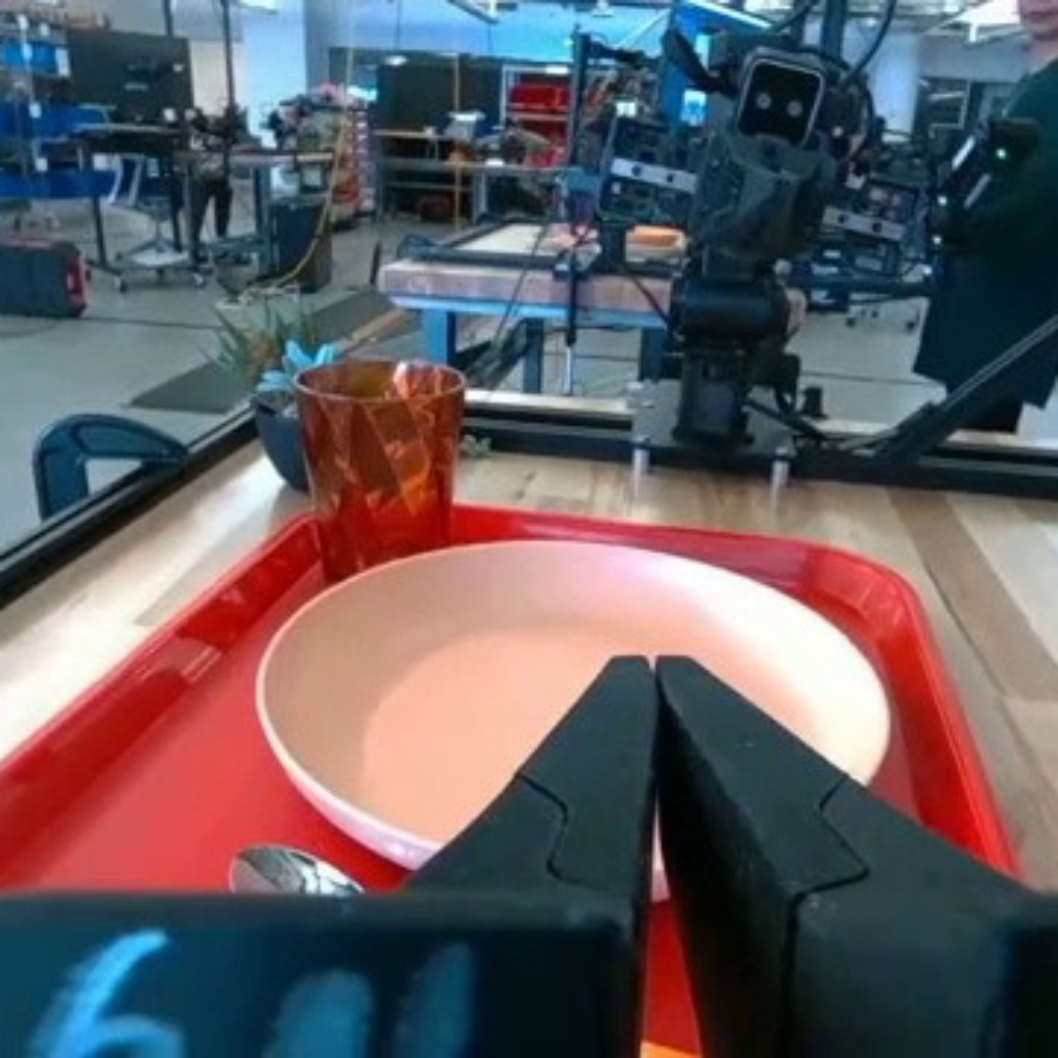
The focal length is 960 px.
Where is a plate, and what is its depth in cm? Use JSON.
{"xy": [465, 689], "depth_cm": 42.8}
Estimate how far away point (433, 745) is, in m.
0.390
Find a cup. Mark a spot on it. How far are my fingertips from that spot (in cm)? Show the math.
Where the fingertips would meet: at (662, 703), depth ≈ 11.0 cm
Cup: at (380, 456), depth ≈ 49.2 cm
Forward = object depth − fingertip depth = 49.2 − 11.0 = 38.2 cm
Right of the fingertips ≈ -11.0 cm
Down from the fingertips ≈ -6.0 cm
Total distance = √(forward² + right² + down²) = √(38.2² + (-11.0)² + (-6.0)²) = 40.2 cm
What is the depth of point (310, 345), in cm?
62.9
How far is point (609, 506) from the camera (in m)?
0.668
